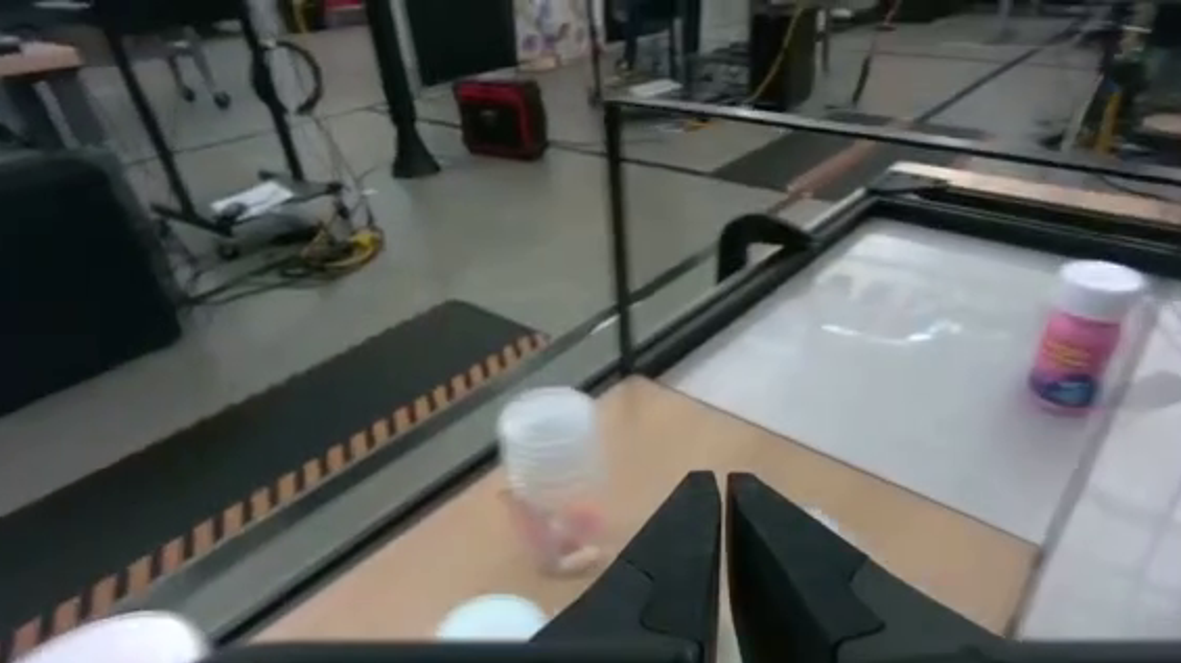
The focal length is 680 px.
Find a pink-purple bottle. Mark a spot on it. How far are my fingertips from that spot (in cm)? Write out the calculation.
Where the fingertips would meet: at (723, 501), depth ≈ 11.0 cm
Pink-purple bottle: at (1102, 285), depth ≈ 34.1 cm
Ahead = object depth - fingertip depth = 34.1 - 11.0 = 23.1 cm
Right of the fingertips ≈ 21.4 cm
Down from the fingertips ≈ -6.8 cm
Distance = √(ahead² + right² + down²) = √(23.1² + 21.4² + (-6.8)²) = 32.2 cm
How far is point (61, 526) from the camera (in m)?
1.50
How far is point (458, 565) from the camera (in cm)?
24.8
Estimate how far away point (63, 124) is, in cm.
214.7
